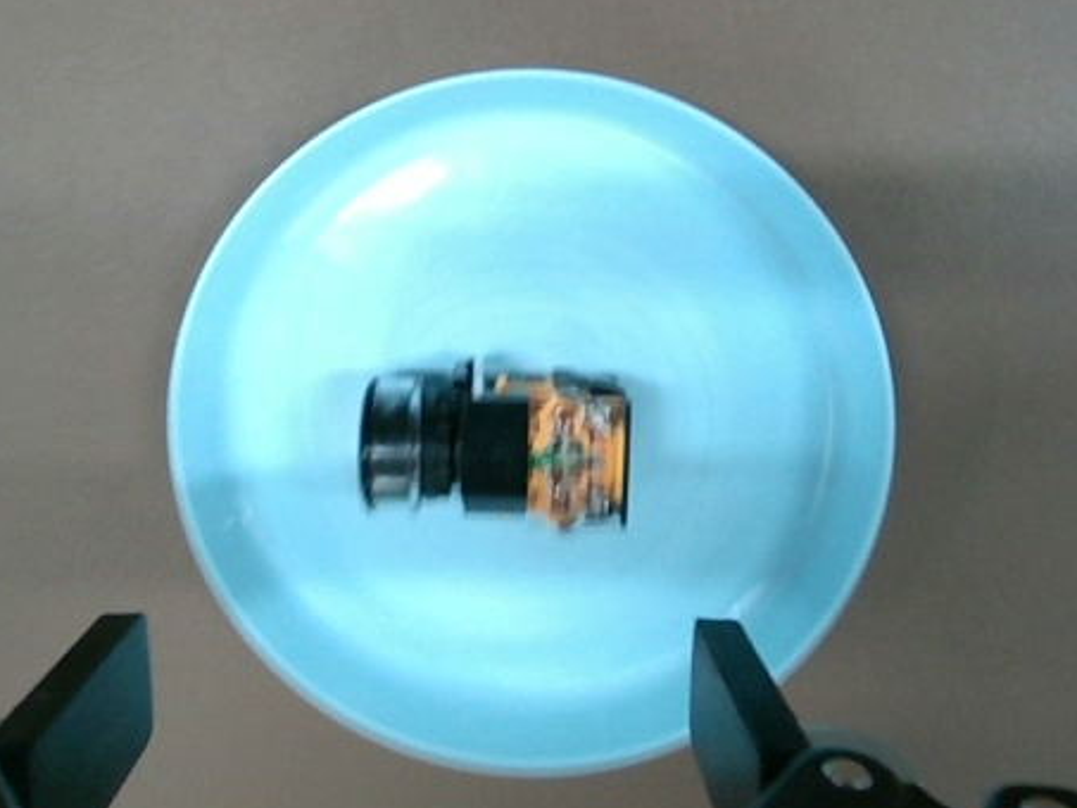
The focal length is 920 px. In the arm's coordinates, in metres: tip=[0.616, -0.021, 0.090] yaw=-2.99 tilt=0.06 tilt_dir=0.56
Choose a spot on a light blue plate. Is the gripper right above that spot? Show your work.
Light blue plate: pixel (531, 217)
Spot straight below the gripper: (460, 511)
Error right in the picture ≈ 0.020 m
Error up in the picture ≈ 0.080 m
Picture right, in the arm's axes = (cos(yaw), sin(yaw)) = (cos(-2.99), sin(-2.99)) = (-0.989, -0.151)
Picture up, in the arm's axes = (-sin(yaw), cos(yaw)) = (0.151, -0.989)
Move = error right × picture right + error up × picture up = 0.020 × (-0.989, -0.151) + 0.080 × (0.151, -0.989) = (-0.008, -0.082) m
Target = tip + move = (0.616, -0.021) + (-0.008, -0.082) = (0.608, -0.103) m
Length of the move = √((-0.008)² + (-0.082)²) = 0.082 m
Lined up (within 0.02 m)? 0.082 ≥ 0.02, so no
